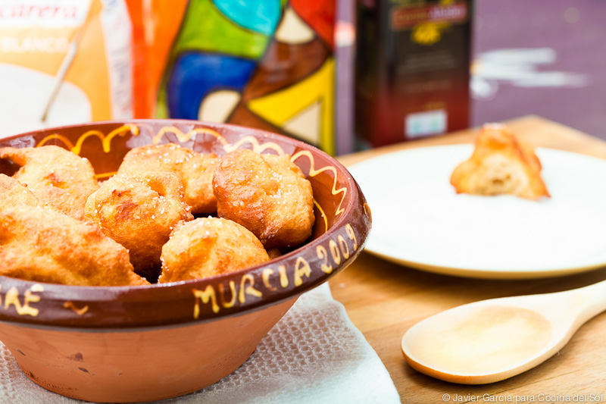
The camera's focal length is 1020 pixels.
Compute the norm of the vector from the surface at x=48, y=32 to the fried dough ball at x=209, y=250. [inches]
11.8 inches.
Compute the depth of the pastry piece on plate in camera coordinates. [inches]
26.0 inches.
At what distance from the camera does the fried dough ball at x=209, y=250 appear? [inches]
18.0 inches.
What's the difference between how far the surface at x=322, y=18 is and how far the surface at x=182, y=239 is from the camera? [inches]
12.2 inches.
